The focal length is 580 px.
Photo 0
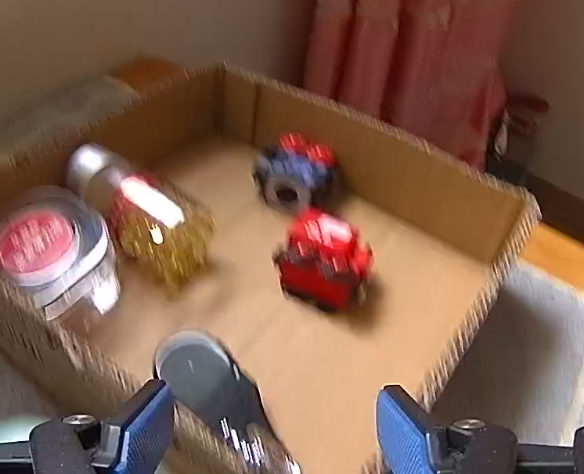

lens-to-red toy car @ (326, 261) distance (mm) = 325
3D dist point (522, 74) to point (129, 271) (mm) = 1212
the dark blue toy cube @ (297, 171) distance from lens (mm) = 384
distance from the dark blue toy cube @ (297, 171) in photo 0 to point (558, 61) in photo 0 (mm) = 1089
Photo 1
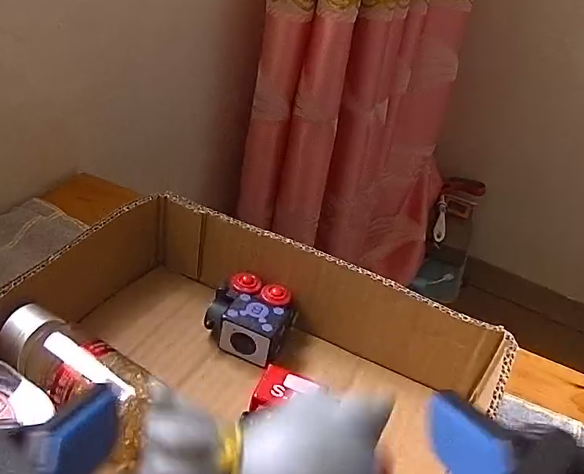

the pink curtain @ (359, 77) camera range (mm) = 744
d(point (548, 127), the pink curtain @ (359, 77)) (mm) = 676
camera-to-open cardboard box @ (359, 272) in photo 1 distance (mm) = 353
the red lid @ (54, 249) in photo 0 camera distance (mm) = 290
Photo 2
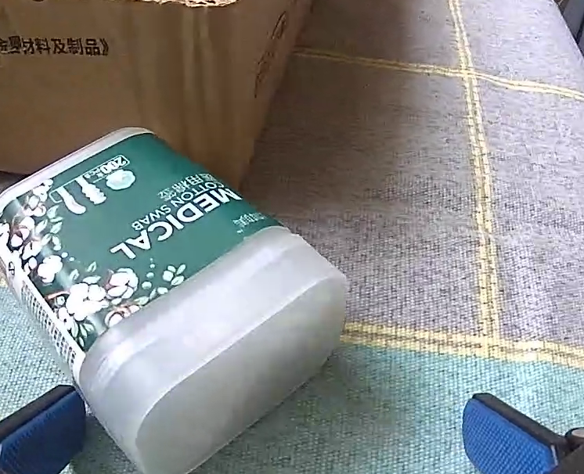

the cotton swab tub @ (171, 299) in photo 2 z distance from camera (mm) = 123
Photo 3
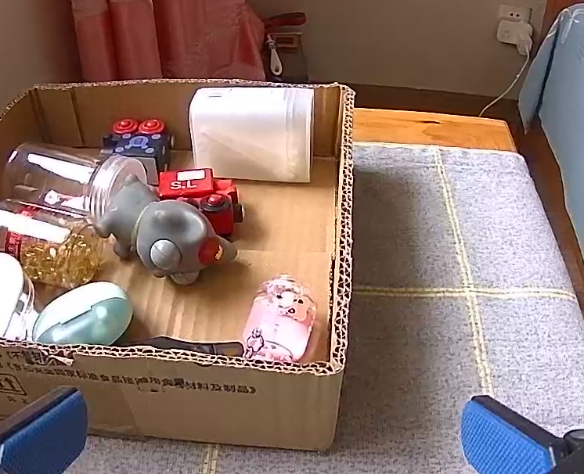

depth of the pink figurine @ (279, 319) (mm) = 295
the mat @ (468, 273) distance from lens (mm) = 379
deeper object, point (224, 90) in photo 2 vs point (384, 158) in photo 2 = point (384, 158) in photo 2
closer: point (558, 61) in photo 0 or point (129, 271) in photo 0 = point (129, 271) in photo 0
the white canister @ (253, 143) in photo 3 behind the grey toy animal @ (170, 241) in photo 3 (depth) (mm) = 86
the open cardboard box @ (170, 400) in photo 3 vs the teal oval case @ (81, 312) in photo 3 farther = teal oval case
